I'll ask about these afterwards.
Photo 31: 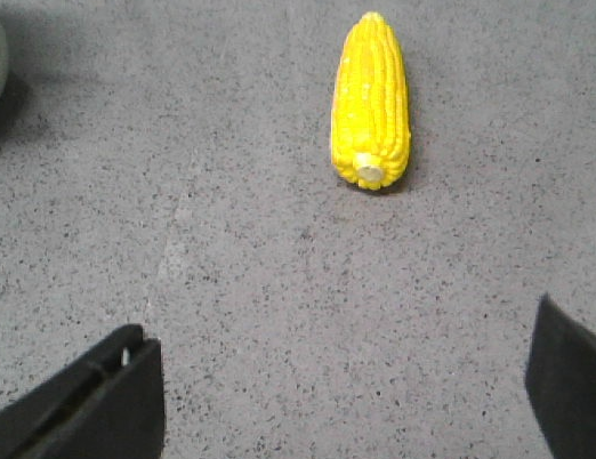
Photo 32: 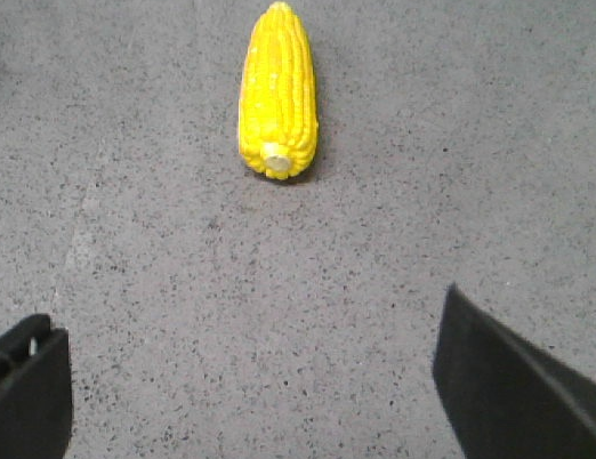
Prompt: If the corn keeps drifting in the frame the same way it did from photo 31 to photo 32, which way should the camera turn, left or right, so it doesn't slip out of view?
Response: left

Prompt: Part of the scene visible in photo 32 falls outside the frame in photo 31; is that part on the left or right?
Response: right

